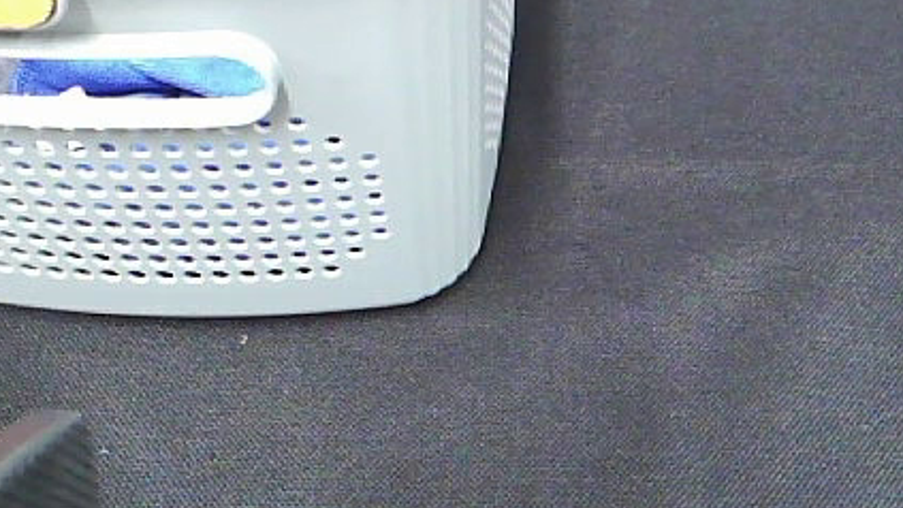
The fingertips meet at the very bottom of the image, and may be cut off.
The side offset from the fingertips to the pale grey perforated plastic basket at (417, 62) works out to 27 mm to the left.
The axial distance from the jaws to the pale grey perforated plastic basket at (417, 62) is 215 mm.
